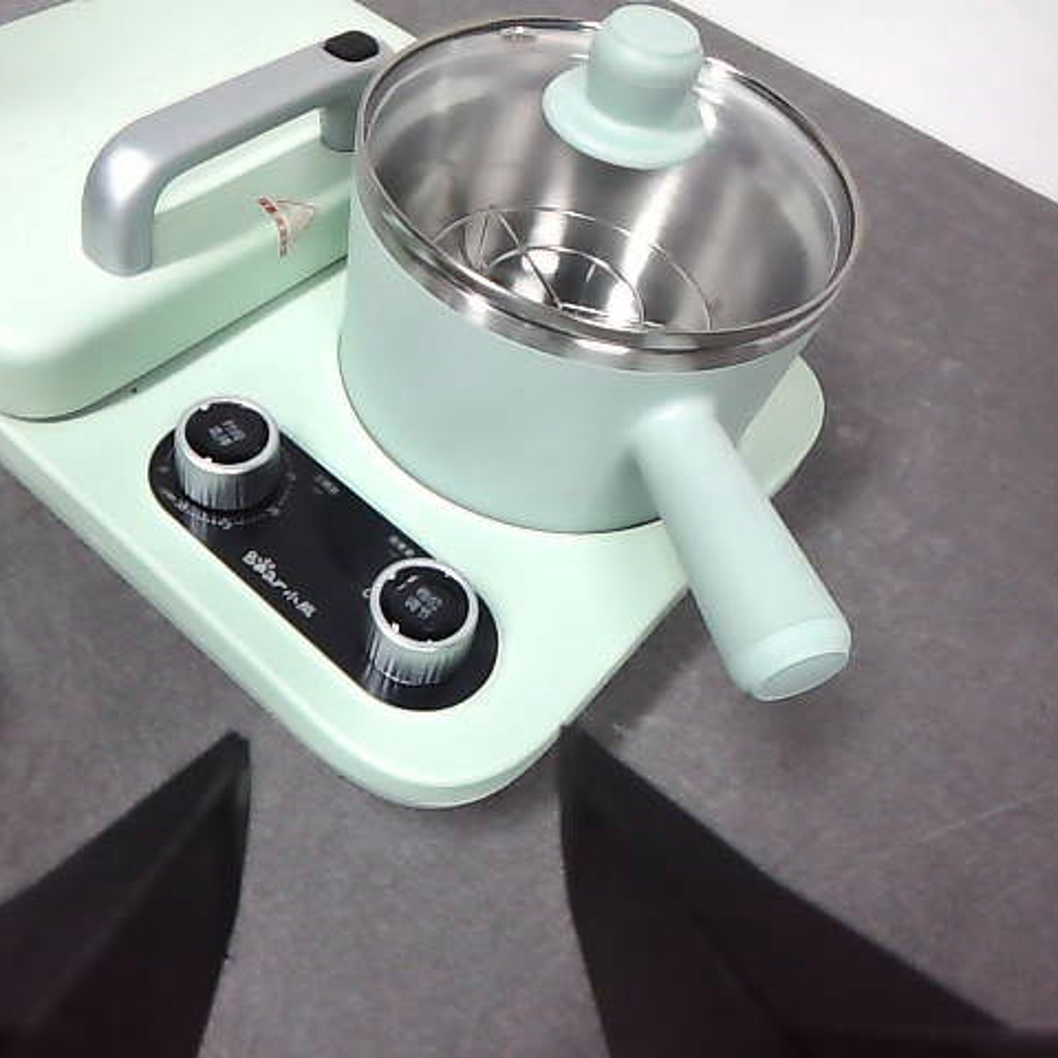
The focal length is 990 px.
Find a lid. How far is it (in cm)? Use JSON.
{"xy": [640, 137], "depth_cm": 27.9}
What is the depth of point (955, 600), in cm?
41.2
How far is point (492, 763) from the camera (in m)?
0.29
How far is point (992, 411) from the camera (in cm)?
48.4
